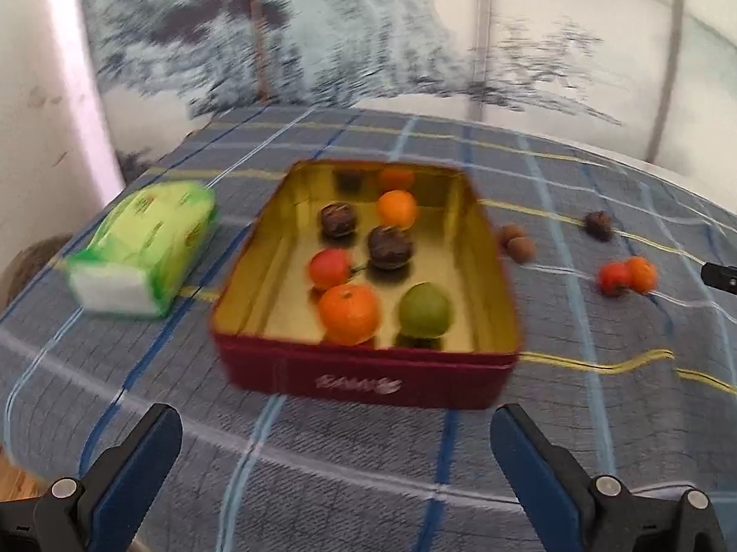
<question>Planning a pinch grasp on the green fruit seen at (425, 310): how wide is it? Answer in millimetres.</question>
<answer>35 mm or so.</answer>
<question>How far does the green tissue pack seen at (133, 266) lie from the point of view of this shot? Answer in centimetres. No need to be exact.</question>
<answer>24 cm or so.</answer>
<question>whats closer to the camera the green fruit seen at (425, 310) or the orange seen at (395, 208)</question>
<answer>The green fruit, I think.</answer>
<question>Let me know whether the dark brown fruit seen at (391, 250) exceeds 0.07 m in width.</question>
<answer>No</answer>
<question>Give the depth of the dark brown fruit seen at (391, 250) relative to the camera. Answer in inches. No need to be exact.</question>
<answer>Somewhere near 11 in.</answer>
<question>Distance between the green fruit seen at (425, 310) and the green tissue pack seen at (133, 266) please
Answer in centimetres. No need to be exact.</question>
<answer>~20 cm</answer>
